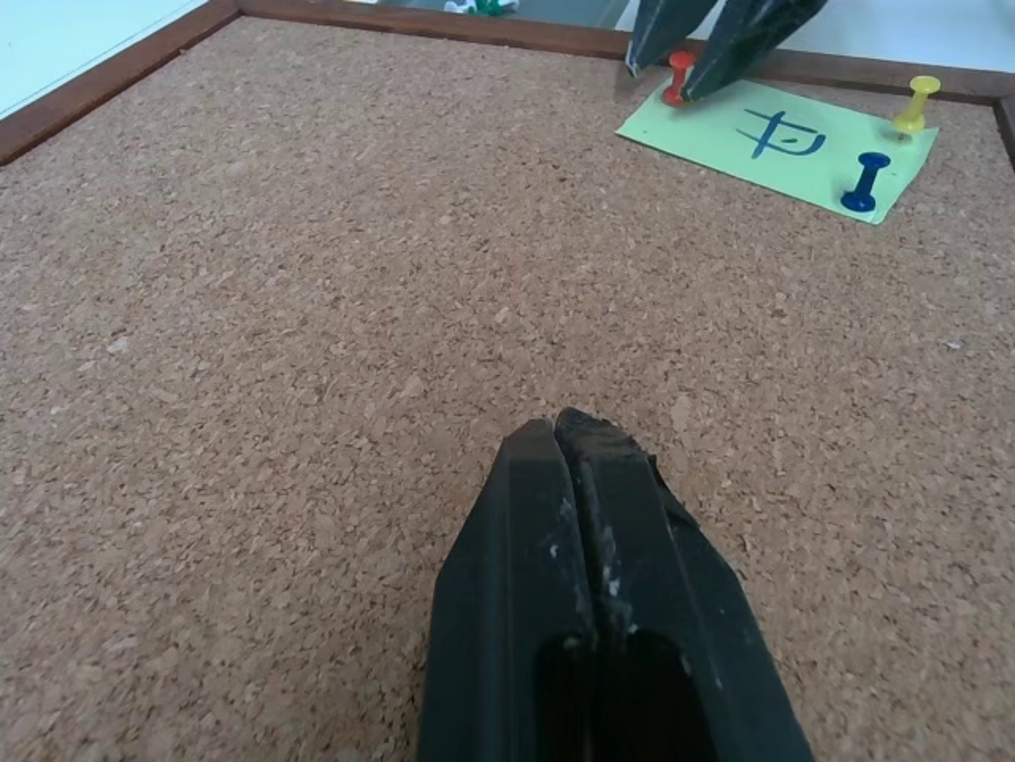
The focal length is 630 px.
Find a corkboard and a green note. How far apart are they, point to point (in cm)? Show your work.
Corkboard: at (316, 316), depth ≈ 12.8 cm
Green note: at (779, 143), depth ≈ 17.0 cm
Difference in the image plane ≈ 12.6 cm
Depth difference = 17.0 − 12.8 = 4.2 cm
Straight-line distance = √(difference in the image plane² + depth difference²) = √(12.6² + 4.2²) = 13.3 cm
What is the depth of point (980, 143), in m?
0.169
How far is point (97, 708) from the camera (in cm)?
8.1
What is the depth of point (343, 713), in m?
0.081
